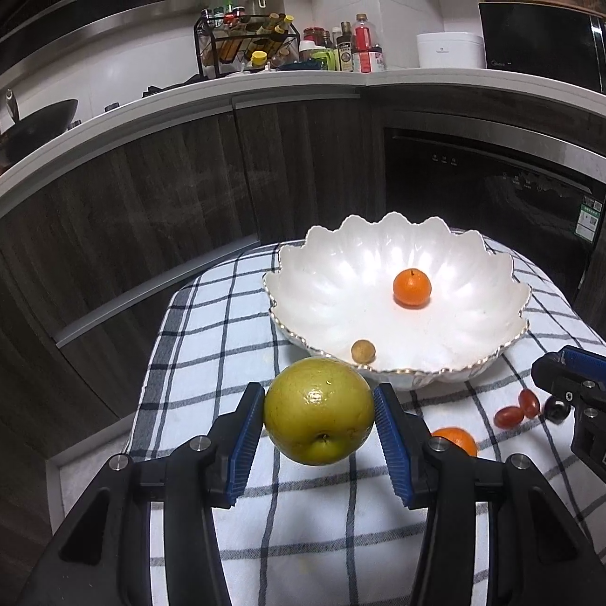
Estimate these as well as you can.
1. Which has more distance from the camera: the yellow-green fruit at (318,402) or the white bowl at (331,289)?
the white bowl
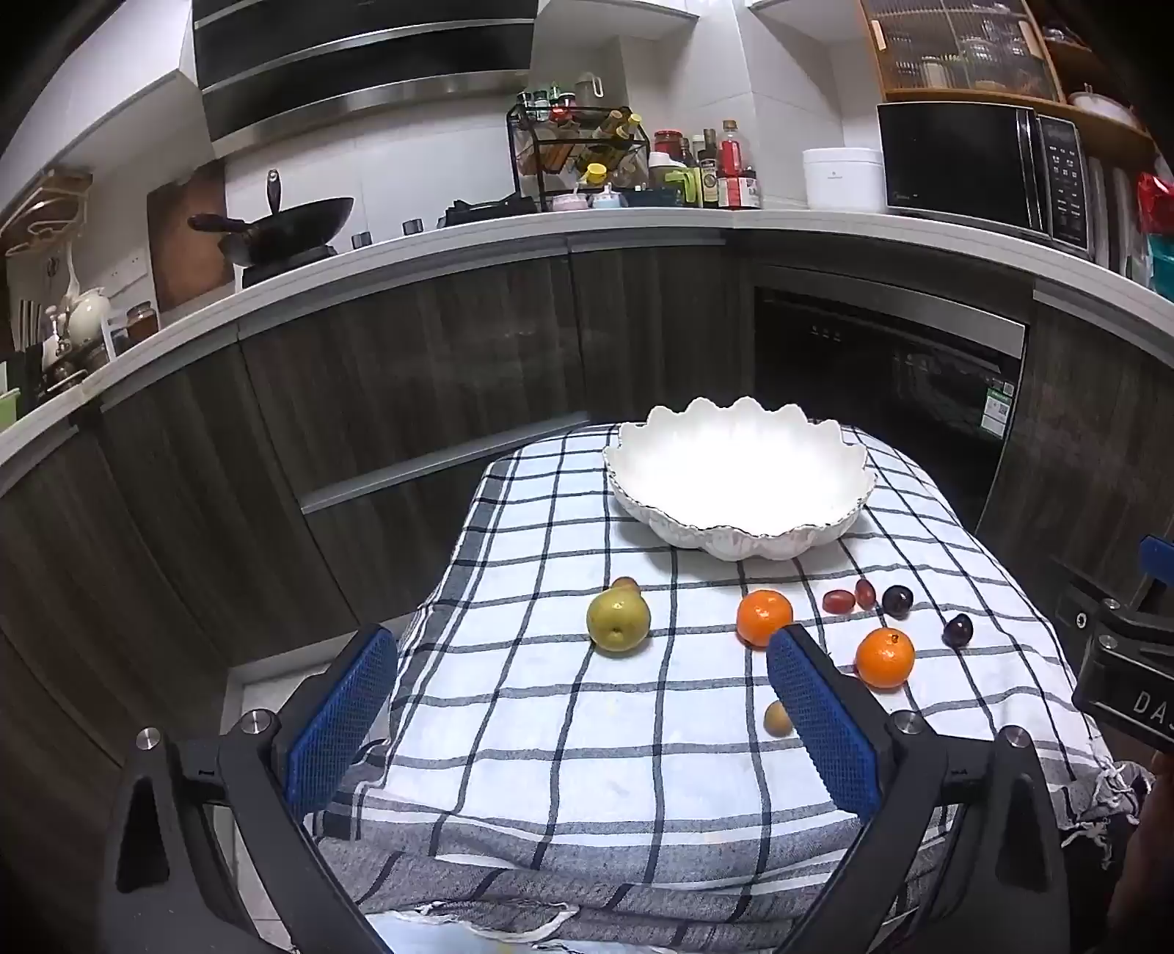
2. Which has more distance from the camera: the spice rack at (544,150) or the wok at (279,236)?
the spice rack
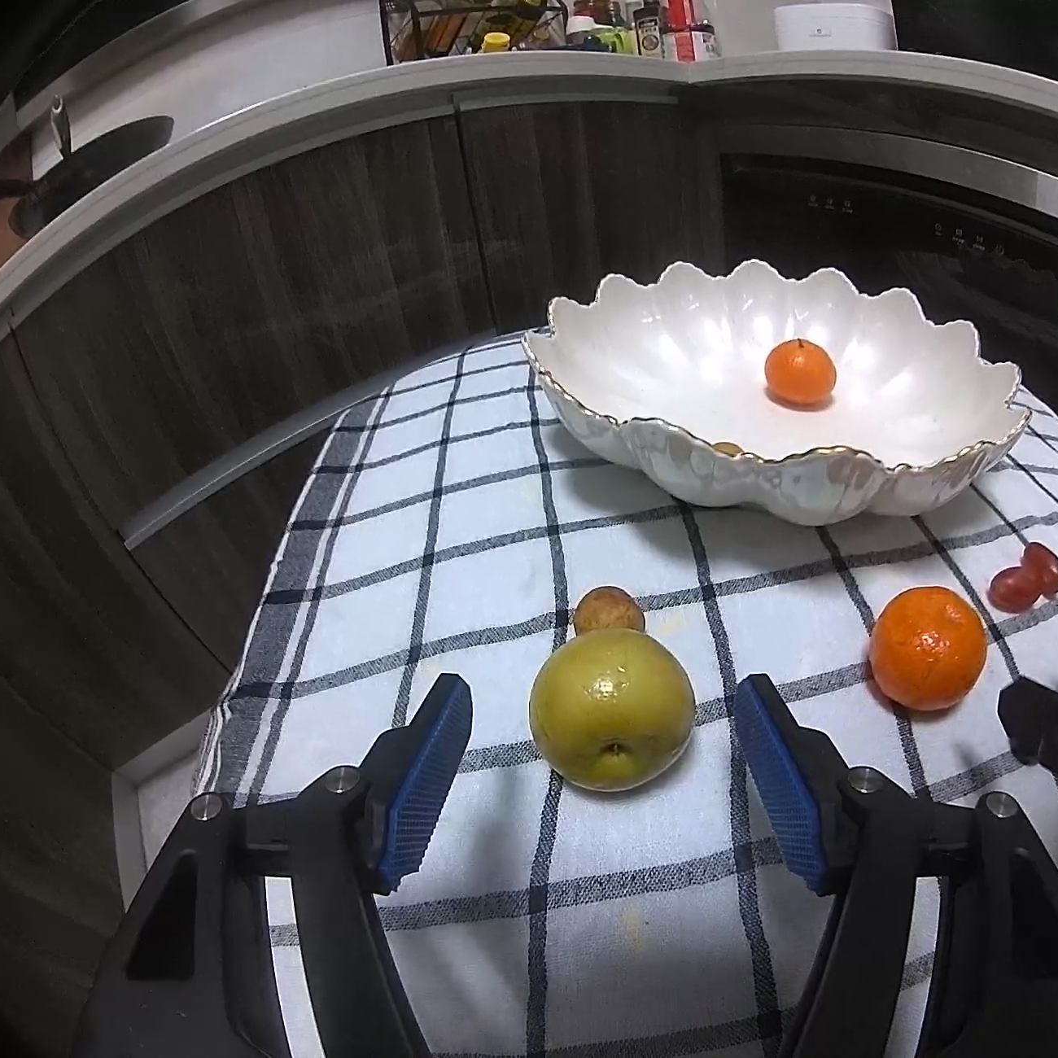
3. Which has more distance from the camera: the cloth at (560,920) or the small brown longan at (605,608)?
the small brown longan
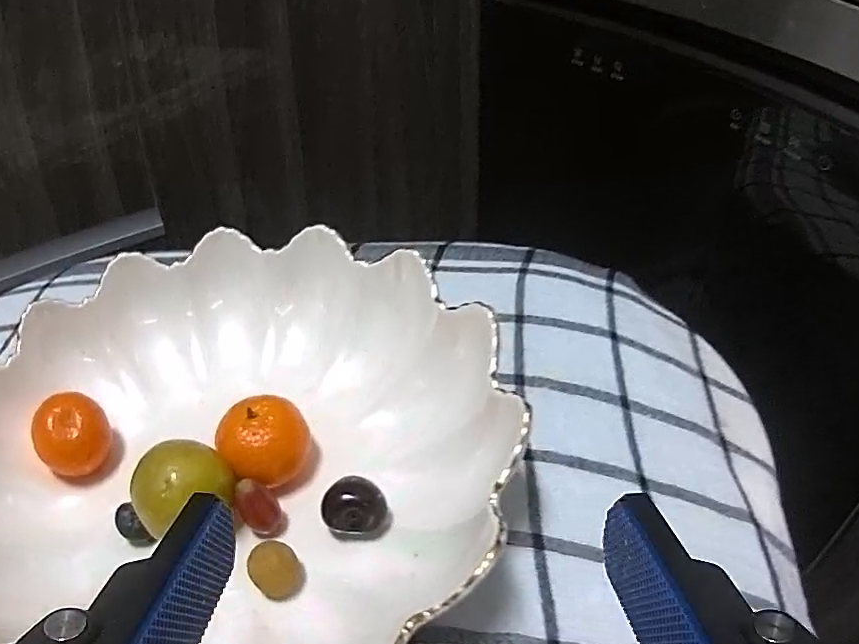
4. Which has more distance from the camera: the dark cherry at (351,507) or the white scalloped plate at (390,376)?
the white scalloped plate
